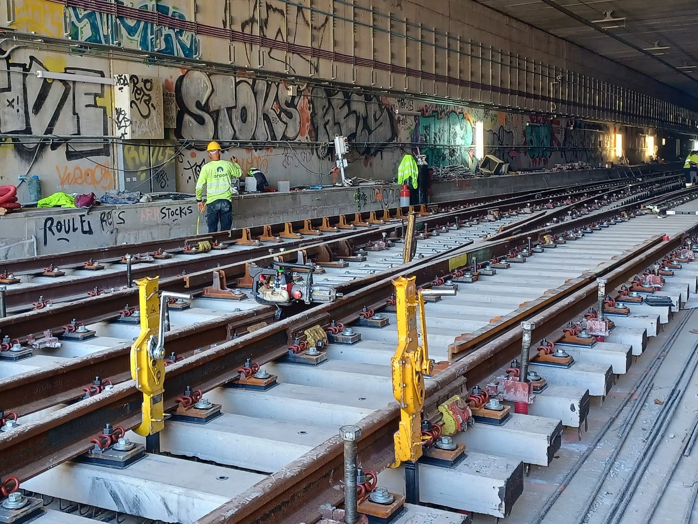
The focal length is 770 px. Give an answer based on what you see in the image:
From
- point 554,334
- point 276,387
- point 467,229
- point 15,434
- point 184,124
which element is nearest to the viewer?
point 15,434

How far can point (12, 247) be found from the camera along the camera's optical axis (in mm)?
12393

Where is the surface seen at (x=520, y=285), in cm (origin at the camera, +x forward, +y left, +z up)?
(881, -195, -27)

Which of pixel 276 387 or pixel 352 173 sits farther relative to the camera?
pixel 352 173

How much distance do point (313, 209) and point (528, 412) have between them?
16.3 metres

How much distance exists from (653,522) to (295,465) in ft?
6.16

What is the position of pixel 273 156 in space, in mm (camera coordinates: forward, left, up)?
(22090, 2178, 3052)

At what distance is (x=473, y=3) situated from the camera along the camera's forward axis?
34831mm

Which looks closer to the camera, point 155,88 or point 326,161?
point 155,88

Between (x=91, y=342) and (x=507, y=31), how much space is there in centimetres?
3604

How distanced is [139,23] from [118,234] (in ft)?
18.2

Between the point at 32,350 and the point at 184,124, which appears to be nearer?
the point at 32,350

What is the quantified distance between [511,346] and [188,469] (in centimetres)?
278

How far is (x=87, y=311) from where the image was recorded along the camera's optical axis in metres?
6.90

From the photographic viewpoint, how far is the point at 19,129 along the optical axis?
48.2 ft

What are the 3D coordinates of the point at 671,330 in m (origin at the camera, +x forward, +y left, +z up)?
(7.99, -3.30, -0.70)

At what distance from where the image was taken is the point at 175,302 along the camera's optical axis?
7.52 m

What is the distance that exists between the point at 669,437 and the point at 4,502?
3.93 m

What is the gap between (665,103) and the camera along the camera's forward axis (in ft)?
233

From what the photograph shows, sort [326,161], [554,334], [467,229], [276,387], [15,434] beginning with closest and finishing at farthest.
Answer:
1. [15,434]
2. [276,387]
3. [554,334]
4. [467,229]
5. [326,161]

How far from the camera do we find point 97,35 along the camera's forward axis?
16.1 metres

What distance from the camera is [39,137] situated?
14989 millimetres

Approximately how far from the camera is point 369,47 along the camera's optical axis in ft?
87.2
